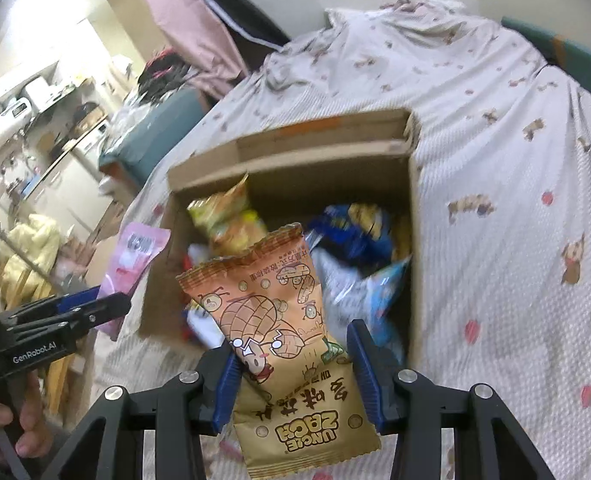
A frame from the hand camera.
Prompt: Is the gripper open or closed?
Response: The gripper is partly closed, with its blue-lined jaws on either side of a snack packet.

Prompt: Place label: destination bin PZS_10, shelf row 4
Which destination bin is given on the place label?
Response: The destination bin is PZS_10.

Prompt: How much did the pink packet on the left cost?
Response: Can't tell from the photo.

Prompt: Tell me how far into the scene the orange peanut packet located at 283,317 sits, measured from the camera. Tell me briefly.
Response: It's 4.1 inches away.

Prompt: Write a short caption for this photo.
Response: Snack packet held above a box

